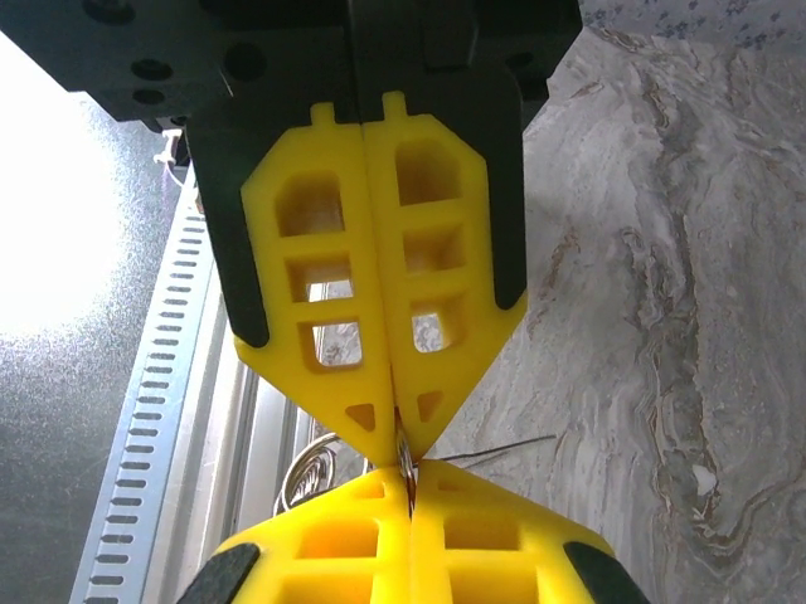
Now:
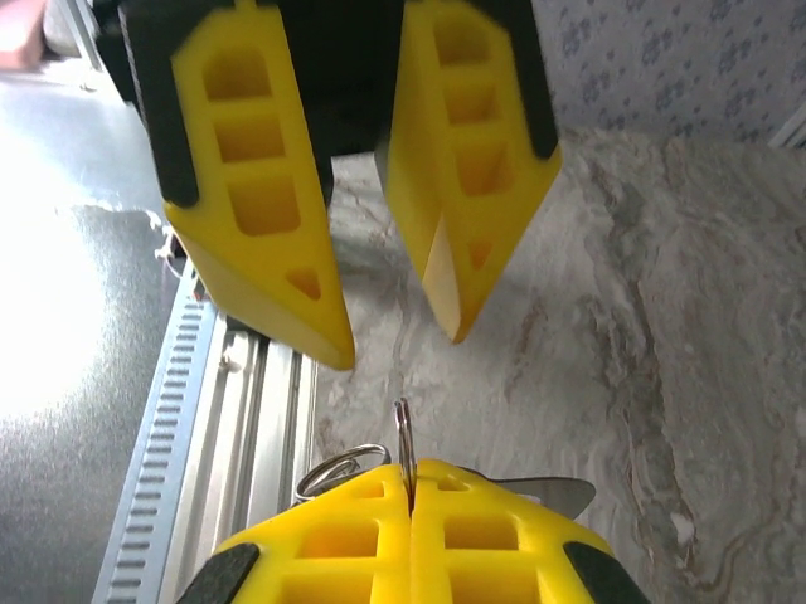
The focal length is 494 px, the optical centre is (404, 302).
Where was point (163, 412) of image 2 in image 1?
[163, 330]
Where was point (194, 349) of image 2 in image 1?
[196, 265]
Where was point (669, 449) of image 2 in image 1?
[699, 398]
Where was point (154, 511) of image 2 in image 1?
[154, 432]
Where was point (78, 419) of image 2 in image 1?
[75, 334]
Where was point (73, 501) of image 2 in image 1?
[71, 417]
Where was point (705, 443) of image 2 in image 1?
[738, 394]
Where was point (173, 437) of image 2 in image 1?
[173, 357]
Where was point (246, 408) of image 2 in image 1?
hidden
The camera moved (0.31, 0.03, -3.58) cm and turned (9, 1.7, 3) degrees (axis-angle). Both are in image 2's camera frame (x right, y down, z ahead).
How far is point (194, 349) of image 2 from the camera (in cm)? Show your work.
Match in image 1: (196, 265)
Lens distortion: small
Without the rotation = (196, 265) rotated by (-9, -1.7, -3) degrees = (178, 354)
Disparity in x = 178 - 194 = -16 px
Pixels from centre = 178 - 404 = -226 px
Depth = (focal length × move right - pixels from centre × move ahead) / disparity = (494 × 0.31 - (-226) × (-3.58)) / (-16) = (153.14 - 809.08) / (-16) = -655.94 / (-16) = 41.0 cm
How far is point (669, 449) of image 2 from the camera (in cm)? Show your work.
Match in image 1: (699, 398)
Lens distortion: small
Without the rotation = (699, 398) rotated by (-9, -1.7, -3) degrees = (698, 463)
Disparity in x = 698 - 669 = 29 px
Pixels from centre = 698 - 404 = 294 px
Depth = (focal length × move right - pixels from centre × move ahead) / disparity = (494 × 0.31 - 294 × (-3.58)) / 29 = (153.14 - (-1052.52)) / 29 = 1205.66 / 29 = 41.6 cm
